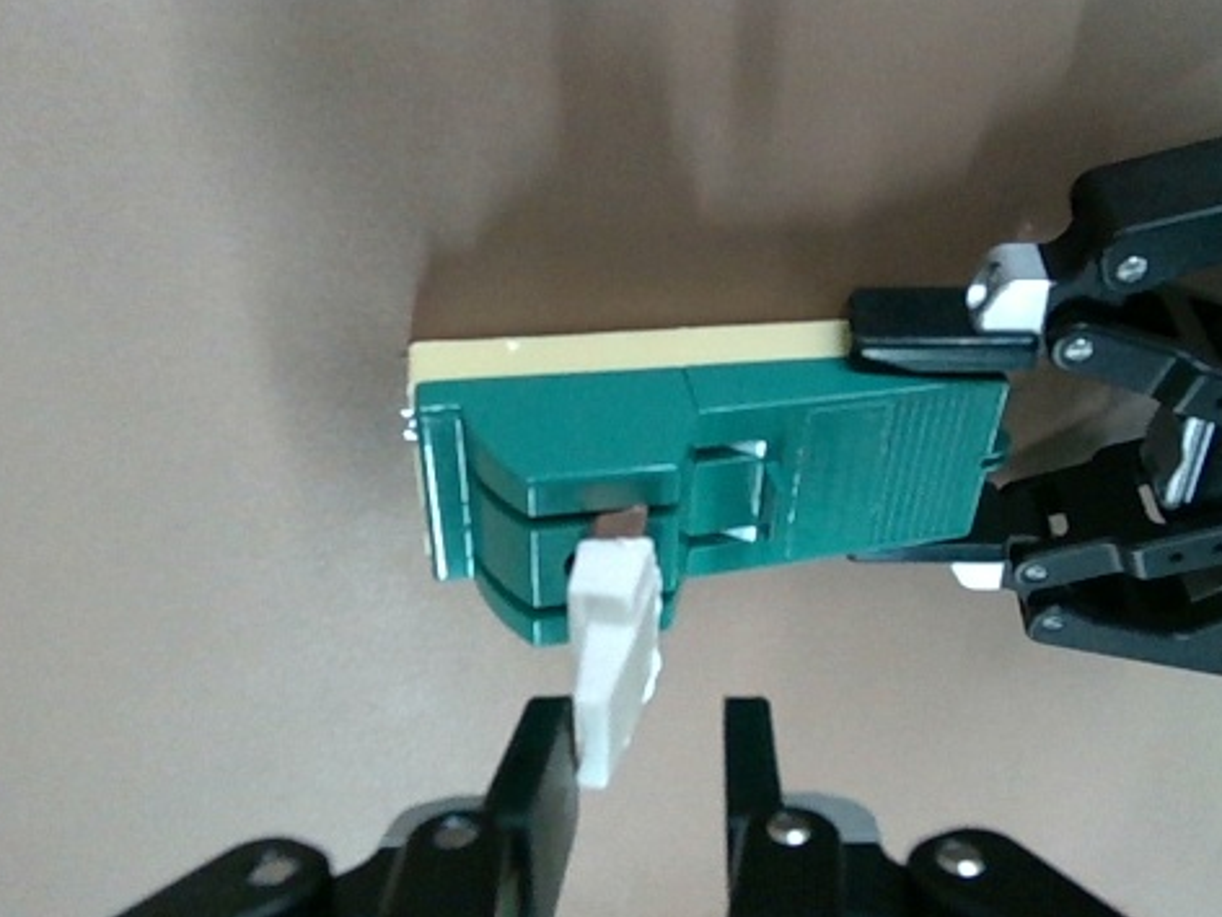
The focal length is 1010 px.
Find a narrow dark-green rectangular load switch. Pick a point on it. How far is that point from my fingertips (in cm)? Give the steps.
Where the fingertips would meet: pixel (649, 768), depth ≈ 16.4 cm
Narrow dark-green rectangular load switch: pixel (765, 452), depth ≈ 19.7 cm
Forward = object depth - fingertip depth = 19.7 - 16.4 = 3.3 cm
Right of the fingertips ≈ 2.1 cm
Down from the fingertips ≈ -5.0 cm
Total distance = √(forward² + right² + down²) = √(3.3² + 2.1² + (-5.0)²) = 6.3 cm
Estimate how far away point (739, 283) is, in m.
0.208
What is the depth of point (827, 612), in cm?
27.0
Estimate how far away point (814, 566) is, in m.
0.259
